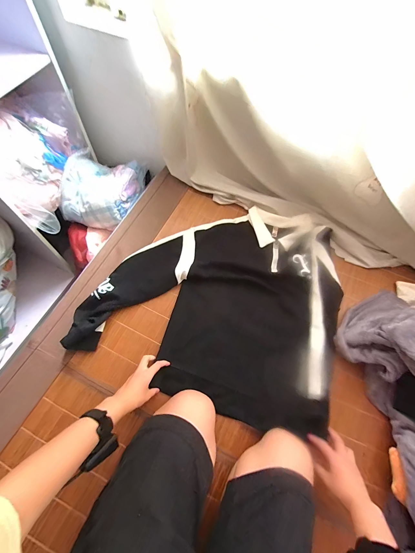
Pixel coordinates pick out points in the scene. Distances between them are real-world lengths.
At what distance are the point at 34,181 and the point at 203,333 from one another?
30.52 inches

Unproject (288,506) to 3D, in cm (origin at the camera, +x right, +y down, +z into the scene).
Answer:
(13.9, 39.2, 42.7)

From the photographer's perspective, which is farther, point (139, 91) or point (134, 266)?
point (139, 91)

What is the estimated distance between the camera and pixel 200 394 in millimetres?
573

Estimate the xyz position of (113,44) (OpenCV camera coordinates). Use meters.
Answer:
(-0.330, -0.816, 0.877)

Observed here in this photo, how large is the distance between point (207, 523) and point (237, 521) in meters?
0.130

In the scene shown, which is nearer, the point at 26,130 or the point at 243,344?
the point at 243,344

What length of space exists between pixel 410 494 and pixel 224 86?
1.015m

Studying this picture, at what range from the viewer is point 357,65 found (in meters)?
0.738

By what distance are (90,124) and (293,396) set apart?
3.929 feet

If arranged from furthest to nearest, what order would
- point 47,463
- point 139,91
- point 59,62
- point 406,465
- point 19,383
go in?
point 139,91 > point 59,62 > point 19,383 > point 406,465 > point 47,463

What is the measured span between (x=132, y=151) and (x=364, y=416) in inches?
52.69

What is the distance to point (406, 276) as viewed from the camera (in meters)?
0.770

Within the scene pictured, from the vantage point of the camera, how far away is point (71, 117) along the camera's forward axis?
0.856m

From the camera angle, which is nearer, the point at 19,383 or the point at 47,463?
the point at 47,463

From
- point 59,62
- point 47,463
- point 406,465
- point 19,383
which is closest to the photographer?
point 47,463

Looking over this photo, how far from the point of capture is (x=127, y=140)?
116.1cm

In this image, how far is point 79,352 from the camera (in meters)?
0.639

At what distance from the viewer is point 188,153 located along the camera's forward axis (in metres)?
0.807

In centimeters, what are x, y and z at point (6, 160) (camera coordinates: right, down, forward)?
(-62.3, -35.8, 77.4)

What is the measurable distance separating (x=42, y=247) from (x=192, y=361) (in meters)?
0.857

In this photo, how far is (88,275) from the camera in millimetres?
757

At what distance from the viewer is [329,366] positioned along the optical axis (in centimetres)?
62.2
